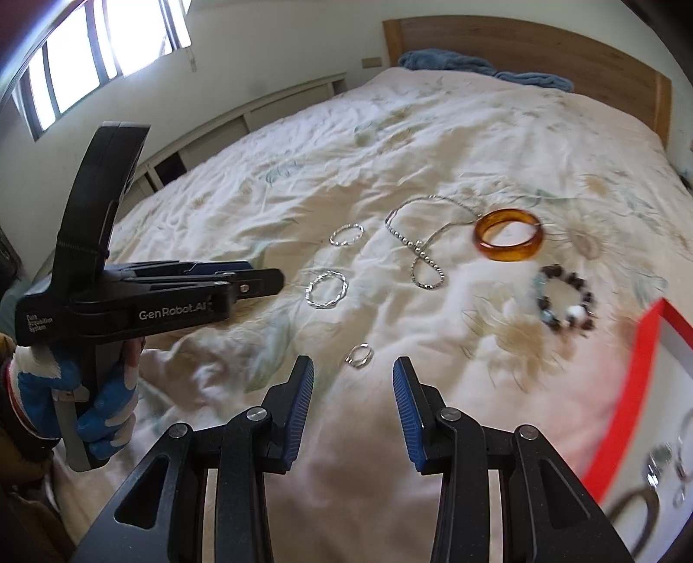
Q: how far away is the point at column 284, row 90 from the camera in this shot
Roughly is fine.
A: roughly 1316 millimeters
Q: distance camera the point at column 559, row 325
Roughly is fine.
A: roughly 161 millimeters
Q: The point at column 280, row 109 — depth? Roughly is fine.
A: roughly 1378 millimeters
